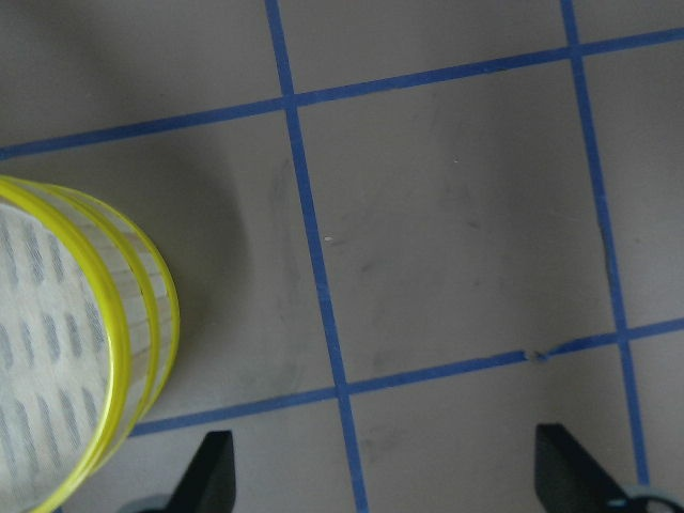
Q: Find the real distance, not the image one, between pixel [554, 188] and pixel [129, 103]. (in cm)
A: 36.3 centimetres.
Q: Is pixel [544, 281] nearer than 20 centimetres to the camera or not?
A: No.
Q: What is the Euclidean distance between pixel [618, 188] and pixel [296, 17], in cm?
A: 31.0 centimetres.
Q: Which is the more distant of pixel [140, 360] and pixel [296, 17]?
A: Pixel [296, 17].
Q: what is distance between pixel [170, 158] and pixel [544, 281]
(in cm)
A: 33.4 centimetres.
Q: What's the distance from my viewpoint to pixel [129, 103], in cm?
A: 40.7 centimetres.
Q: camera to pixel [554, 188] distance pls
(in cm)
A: 42.3 centimetres.
